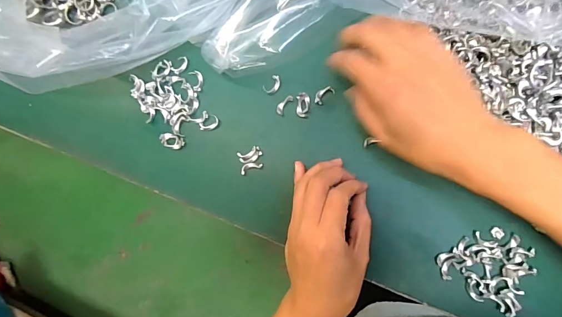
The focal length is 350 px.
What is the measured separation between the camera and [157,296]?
1.05 meters

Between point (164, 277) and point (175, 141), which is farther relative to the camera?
point (164, 277)

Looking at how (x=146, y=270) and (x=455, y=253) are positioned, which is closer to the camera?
(x=455, y=253)

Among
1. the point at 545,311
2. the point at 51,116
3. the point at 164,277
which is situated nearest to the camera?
the point at 545,311

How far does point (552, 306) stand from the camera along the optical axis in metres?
0.28

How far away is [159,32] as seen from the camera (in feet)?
0.96

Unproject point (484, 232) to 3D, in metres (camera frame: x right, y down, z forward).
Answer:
(0.168, 0.061, 0.291)

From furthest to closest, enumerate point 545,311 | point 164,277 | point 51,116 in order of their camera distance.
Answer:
point 164,277 → point 51,116 → point 545,311

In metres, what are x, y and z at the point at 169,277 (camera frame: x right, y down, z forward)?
(-0.326, 0.346, 1.025)

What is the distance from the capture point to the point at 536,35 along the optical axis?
27.3cm

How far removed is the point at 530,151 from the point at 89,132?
0.37 meters

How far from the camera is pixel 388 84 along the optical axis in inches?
9.19

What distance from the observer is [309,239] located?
26.2 centimetres

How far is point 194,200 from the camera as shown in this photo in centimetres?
32.5

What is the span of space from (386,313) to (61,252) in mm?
1089

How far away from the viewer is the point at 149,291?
1.06 meters

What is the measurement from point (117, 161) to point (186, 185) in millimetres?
76

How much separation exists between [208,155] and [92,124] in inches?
4.83

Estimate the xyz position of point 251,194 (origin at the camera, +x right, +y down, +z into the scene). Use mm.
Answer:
(-27, 33, 320)

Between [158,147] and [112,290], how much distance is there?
958 millimetres

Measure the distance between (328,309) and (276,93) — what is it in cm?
18.8

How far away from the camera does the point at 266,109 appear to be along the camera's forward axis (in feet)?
1.06

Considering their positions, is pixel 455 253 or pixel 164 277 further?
pixel 164 277
